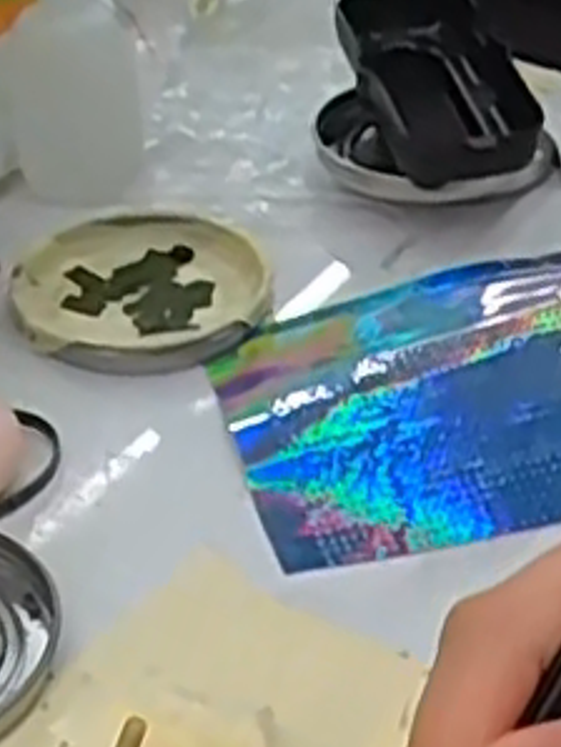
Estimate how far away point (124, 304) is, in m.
0.45
